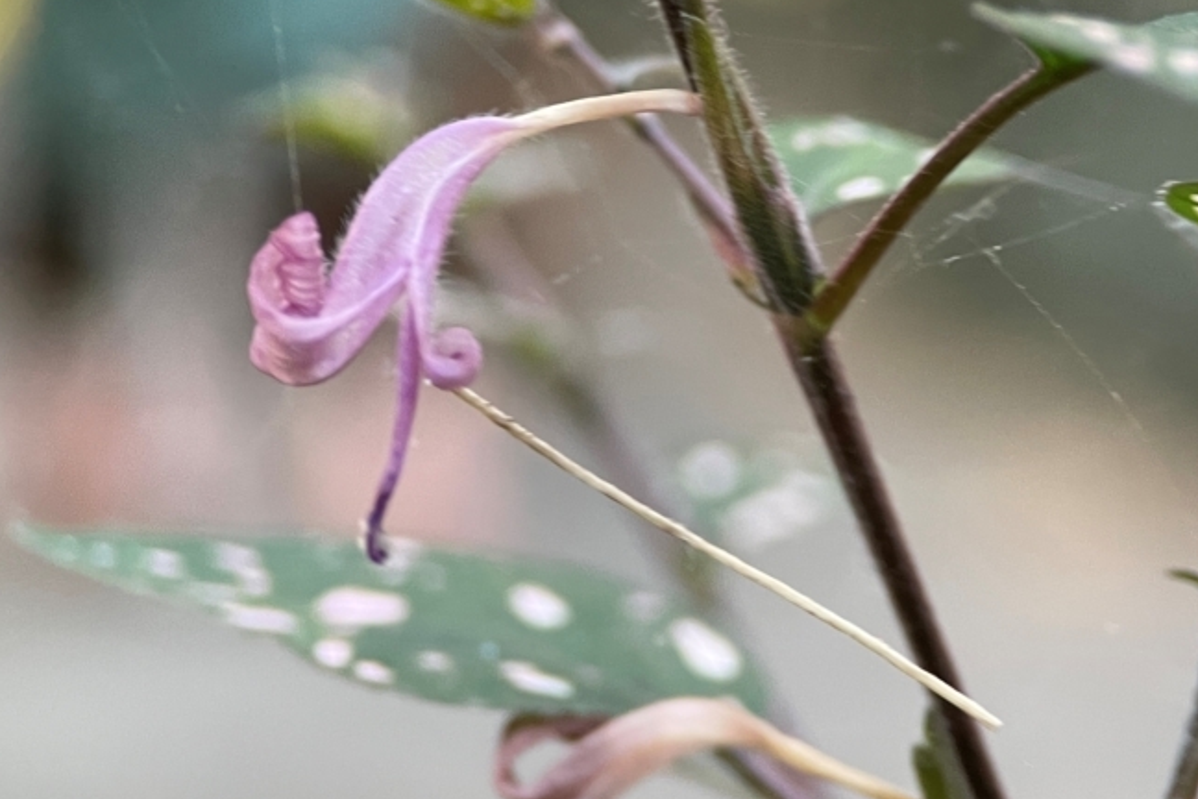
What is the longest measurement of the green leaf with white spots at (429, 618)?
Somewhere around 4.8cm.
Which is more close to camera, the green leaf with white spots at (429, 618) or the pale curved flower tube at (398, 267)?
The pale curved flower tube is the nearer one.
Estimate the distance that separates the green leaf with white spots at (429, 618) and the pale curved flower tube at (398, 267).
That's roughly 4.0cm.
